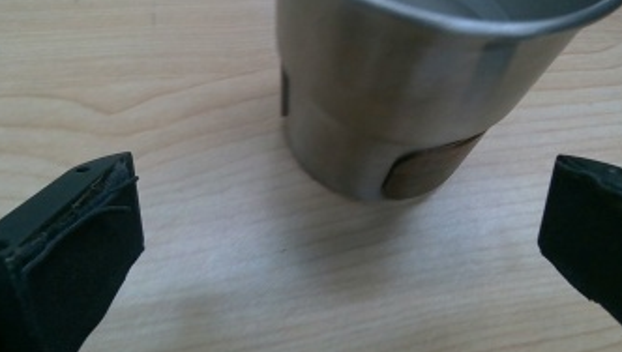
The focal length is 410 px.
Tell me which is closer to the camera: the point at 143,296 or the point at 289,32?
the point at 289,32

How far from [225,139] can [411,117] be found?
0.264ft

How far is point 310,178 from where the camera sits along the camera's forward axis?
0.479 feet

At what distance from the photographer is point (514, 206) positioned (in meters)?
0.146

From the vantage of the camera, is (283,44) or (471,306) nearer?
(283,44)

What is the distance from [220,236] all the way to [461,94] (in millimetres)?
87

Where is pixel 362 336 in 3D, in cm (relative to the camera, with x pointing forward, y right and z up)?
(12.4, 1.5, -4.8)

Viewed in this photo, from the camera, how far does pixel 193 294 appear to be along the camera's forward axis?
4.96 inches

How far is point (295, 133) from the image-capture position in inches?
5.46

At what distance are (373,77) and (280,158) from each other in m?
0.071

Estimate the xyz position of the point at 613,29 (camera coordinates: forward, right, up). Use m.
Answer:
(0.192, 0.142, 0.069)

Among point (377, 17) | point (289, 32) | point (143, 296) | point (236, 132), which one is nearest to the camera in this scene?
point (377, 17)

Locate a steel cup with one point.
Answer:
(426, 58)

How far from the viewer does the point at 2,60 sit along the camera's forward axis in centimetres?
16.1

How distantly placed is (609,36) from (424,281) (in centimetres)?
15.3

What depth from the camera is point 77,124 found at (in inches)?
5.90

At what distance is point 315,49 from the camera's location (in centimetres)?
8.7

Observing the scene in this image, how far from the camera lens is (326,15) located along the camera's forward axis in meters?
0.076
